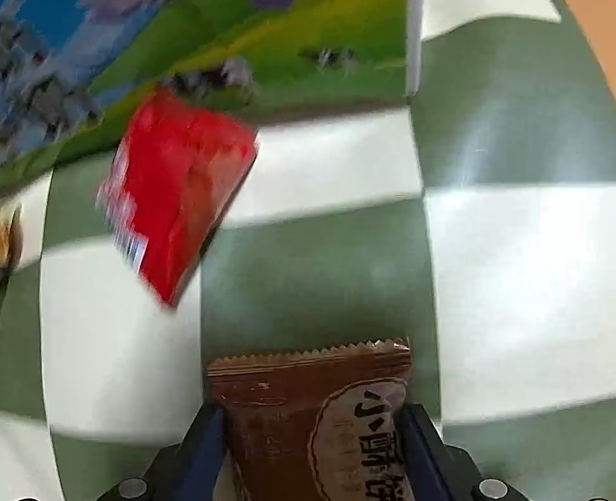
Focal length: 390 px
[INFO] spatial distance the brown biscuit packet near [324, 477] to the point at [546, 484]: 0.075 m
[INFO] the point at [282, 323]–the point at [175, 55] distance: 0.092 m
[INFO] the point at [169, 413] observed depth: 0.119 m
[INFO] depth of the brown biscuit packet near [324, 477]: 0.093 m
